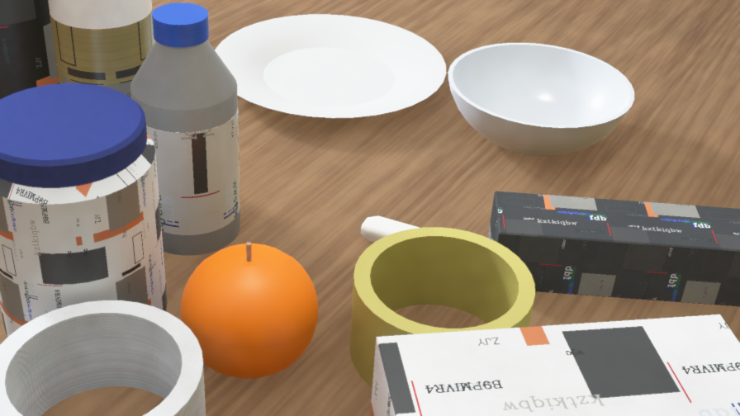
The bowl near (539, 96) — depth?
Roughly 30.1 inches.
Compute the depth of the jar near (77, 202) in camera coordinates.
Roughly 17.7 inches.
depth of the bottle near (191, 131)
Roughly 21.4 inches.
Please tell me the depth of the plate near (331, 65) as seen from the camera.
Roughly 31.6 inches.
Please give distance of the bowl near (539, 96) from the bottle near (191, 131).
Roughly 12.6 inches.
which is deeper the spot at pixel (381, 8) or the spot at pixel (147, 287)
The spot at pixel (381, 8).
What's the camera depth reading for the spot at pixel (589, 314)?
Roughly 22.3 inches.
